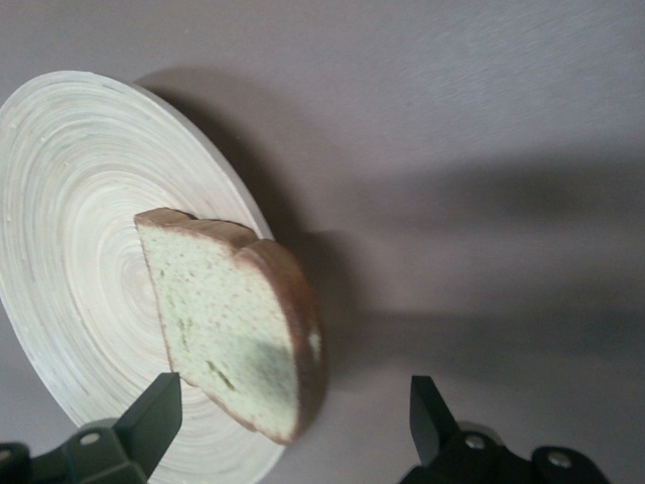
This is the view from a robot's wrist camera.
In terms of distance from the camera, does the surface at x=151, y=68 exceed the surface at x=612, y=82? Return a boolean.
Answer:
True
In terms of distance from the camera, does the surface at x=332, y=249 exceed the surface at x=130, y=278? Return a boolean.
Answer:
False
In terms of distance from the camera, does the surface at x=415, y=317 exceed the surface at x=29, y=374? Return a boolean.
Answer:
False
Depth reading at the surface at x=550, y=243, in cm? Round it.
Answer:
17 cm
